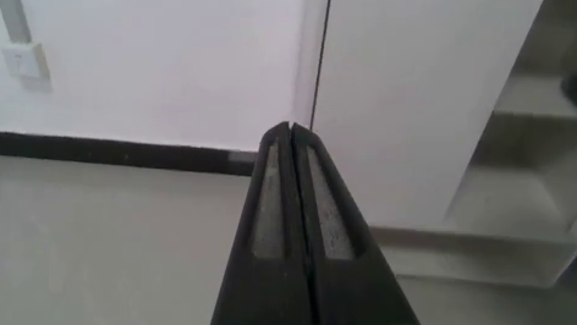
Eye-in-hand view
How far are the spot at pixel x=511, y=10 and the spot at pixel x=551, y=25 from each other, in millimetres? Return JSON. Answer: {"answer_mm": 292}
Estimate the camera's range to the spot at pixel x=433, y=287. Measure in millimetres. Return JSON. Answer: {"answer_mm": 678}
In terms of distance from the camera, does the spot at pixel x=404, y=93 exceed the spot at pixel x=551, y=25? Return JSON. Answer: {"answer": false}
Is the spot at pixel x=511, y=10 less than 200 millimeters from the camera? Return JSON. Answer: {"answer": false}
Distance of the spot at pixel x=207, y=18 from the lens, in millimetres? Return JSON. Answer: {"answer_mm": 615}
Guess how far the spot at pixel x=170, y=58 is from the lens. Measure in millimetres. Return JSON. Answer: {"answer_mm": 650}
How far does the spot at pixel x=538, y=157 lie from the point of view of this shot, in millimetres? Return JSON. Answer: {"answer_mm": 690}
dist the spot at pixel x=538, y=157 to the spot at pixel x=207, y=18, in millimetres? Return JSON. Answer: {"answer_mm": 588}
